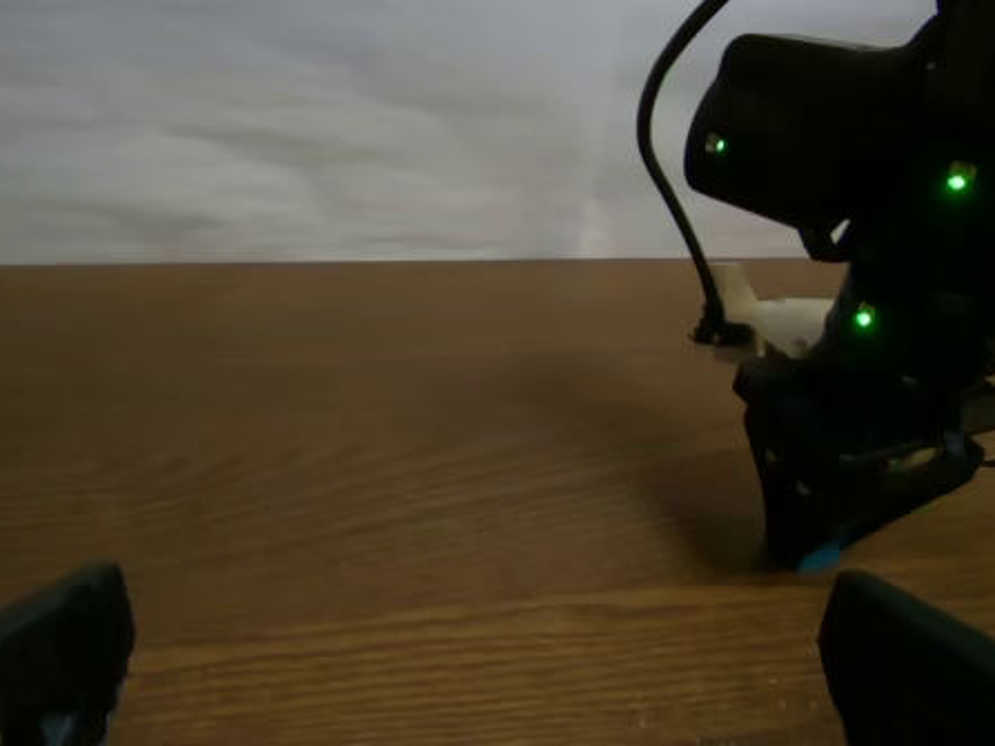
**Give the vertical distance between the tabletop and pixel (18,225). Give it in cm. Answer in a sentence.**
Its height is 3.7 centimeters.

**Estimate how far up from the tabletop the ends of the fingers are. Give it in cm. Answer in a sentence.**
The drop is 18.0 centimeters.

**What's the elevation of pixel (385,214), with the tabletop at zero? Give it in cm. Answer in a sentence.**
It's 4.4 centimeters up.

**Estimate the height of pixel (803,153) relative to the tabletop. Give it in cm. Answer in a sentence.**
Its height is 20.0 centimeters.

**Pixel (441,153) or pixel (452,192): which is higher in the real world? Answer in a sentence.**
It's pixel (441,153).

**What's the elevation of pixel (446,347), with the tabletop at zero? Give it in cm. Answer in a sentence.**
Its height is 0.0 centimeters.

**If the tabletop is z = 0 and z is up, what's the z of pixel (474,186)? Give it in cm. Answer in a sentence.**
Its height is 6.9 centimeters.

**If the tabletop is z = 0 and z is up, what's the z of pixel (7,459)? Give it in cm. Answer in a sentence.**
It's 0.0 centimeters up.

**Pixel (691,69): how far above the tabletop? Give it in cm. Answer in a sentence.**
Its height is 17.4 centimeters.

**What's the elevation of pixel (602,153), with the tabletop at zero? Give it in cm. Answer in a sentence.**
It's 10.1 centimeters up.

